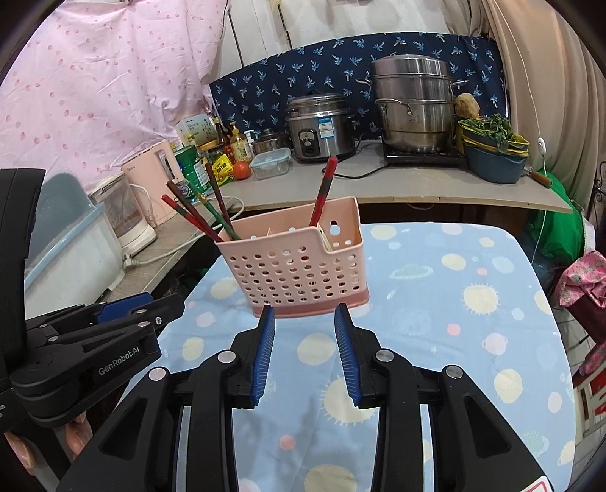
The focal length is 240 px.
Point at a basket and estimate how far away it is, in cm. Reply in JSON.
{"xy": [285, 268], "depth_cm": 29.8}
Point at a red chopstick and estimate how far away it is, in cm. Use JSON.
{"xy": [333, 161], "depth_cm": 22.0}
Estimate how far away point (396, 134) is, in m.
0.636
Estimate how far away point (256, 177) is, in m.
0.871
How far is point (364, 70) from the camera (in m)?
0.760
